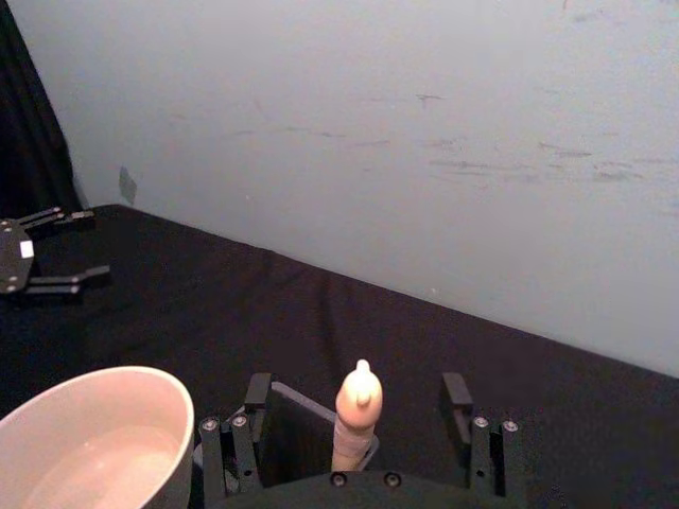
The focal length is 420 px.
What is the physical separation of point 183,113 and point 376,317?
0.409 meters

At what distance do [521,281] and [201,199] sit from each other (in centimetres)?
49.0

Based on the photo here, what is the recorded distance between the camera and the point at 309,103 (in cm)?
46.5

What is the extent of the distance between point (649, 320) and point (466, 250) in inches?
6.53

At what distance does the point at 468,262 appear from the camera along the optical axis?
43.4cm

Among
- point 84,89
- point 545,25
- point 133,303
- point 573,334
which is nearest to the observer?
point 545,25

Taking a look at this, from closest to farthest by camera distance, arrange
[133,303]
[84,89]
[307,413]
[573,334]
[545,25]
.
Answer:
[307,413]
[545,25]
[573,334]
[133,303]
[84,89]

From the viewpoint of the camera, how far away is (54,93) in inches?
31.57

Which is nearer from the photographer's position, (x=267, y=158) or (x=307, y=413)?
(x=307, y=413)

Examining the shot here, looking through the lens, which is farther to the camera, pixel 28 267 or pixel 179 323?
pixel 179 323

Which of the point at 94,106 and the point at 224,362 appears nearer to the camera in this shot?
the point at 224,362

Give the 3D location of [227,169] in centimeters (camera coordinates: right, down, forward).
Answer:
(-15.7, -12.3, 59.7)

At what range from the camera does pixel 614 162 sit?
32.0 centimetres

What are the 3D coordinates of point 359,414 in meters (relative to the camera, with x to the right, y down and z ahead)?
(0.008, 0.058, 0.151)

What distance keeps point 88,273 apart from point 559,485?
0.393 meters

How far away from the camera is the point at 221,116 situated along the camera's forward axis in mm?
557

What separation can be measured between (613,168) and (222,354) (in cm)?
38.6

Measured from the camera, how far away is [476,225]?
16.17 inches

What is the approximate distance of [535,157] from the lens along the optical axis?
13.88 inches

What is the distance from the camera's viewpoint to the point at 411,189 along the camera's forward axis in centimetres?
43.7

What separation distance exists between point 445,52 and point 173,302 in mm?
405

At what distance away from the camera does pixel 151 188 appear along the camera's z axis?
0.743 meters

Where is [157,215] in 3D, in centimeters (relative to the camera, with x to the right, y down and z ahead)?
(-32.9, -7.1, 76.2)
